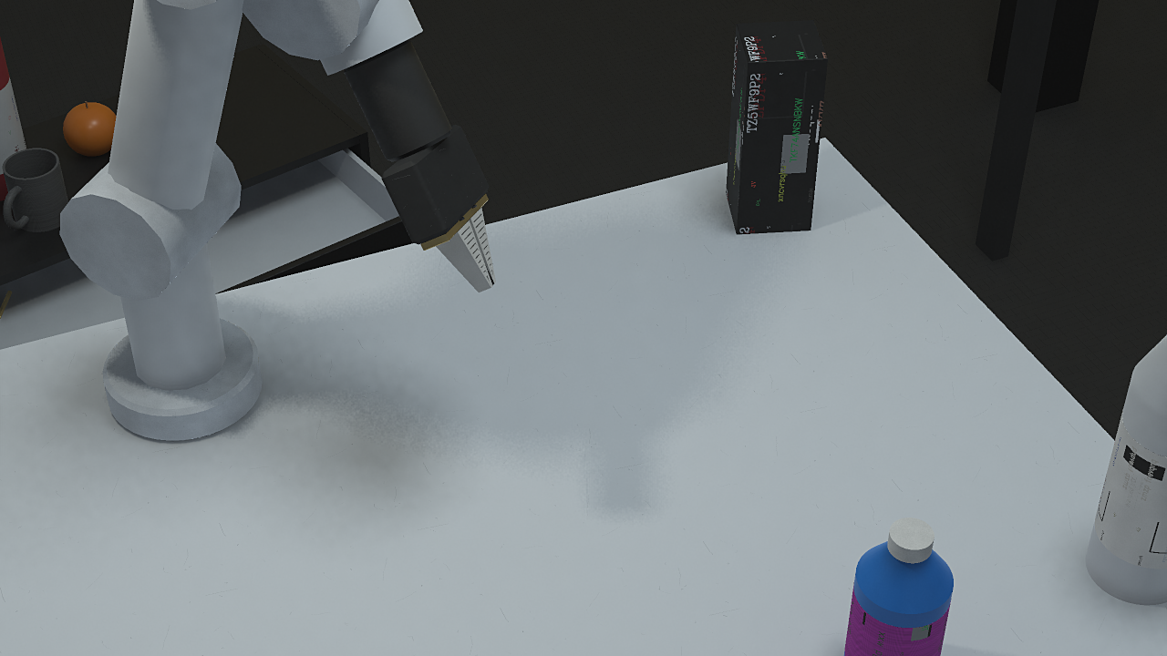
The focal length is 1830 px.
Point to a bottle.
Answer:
[900, 596]

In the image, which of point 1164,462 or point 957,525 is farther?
point 957,525

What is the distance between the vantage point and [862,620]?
4.141 ft

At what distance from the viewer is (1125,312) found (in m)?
2.95

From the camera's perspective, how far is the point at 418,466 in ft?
4.87

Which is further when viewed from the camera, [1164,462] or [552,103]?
[552,103]

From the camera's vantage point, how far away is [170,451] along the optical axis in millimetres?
1497

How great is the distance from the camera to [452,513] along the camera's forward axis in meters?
1.44

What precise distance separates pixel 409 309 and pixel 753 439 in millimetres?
340

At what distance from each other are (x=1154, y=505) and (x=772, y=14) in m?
2.48

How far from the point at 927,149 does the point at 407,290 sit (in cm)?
184.0

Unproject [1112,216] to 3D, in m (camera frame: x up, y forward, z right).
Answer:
(0.192, 3.147, 0.908)

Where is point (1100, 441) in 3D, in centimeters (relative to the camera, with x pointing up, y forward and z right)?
(-9.3, 150.6, 42.5)

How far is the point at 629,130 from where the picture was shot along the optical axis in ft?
10.98

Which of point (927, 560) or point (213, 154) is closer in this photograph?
point (927, 560)

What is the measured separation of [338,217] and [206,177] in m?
1.11

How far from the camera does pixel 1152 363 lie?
1.27 meters

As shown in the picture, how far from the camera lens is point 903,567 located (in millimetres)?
1233
